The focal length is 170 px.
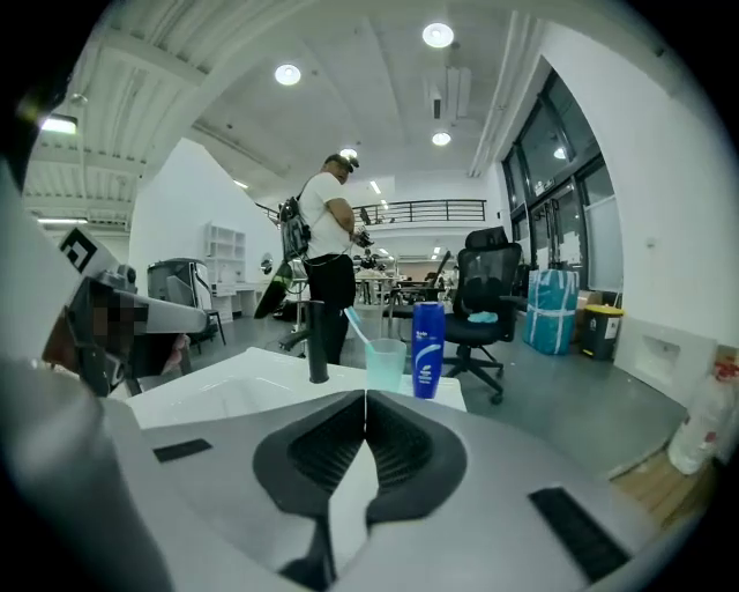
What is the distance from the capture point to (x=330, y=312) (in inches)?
38.97

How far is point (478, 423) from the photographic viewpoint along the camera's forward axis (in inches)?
2.37

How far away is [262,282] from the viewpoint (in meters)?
3.56

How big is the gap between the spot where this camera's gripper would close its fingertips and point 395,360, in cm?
19.8

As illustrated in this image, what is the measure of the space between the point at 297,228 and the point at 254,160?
610.6 centimetres

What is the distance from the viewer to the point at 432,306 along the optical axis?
272 mm

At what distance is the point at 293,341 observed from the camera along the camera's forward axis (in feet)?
0.92

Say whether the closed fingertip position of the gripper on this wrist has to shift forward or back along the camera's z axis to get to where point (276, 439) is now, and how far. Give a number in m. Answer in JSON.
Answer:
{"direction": "back", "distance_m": 0.054}

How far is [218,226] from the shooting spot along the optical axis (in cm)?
245.4

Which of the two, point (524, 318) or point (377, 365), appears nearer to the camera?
point (377, 365)

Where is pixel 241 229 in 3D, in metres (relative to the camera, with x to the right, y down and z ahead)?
(-2.703, -1.528, 3.030)

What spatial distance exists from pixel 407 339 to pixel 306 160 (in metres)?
6.34

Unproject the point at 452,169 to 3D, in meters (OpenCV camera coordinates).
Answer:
(2.651, -4.286, 4.520)

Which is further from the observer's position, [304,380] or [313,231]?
[313,231]

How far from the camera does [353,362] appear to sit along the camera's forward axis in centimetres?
146.2

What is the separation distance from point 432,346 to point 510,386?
119.9 cm

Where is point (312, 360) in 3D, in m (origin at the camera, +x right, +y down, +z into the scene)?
(-0.121, 0.123, 0.347)

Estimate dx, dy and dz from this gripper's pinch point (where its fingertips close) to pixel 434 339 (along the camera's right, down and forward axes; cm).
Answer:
(11.2, 0.8, 16.4)

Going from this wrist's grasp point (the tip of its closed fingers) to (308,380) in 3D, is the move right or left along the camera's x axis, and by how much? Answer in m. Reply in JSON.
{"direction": "left", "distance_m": 0.131}

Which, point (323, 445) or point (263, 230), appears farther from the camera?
point (263, 230)

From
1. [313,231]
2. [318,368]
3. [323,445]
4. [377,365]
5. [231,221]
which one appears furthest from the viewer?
[231,221]

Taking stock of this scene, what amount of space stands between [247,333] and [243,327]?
0.36 metres

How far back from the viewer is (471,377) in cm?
110.6

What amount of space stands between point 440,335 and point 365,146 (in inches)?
246.93

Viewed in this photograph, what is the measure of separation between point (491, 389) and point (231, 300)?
13.408 feet

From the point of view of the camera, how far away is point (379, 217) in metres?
5.57

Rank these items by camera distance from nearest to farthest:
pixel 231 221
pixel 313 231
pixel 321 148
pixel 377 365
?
pixel 377 365 → pixel 313 231 → pixel 231 221 → pixel 321 148
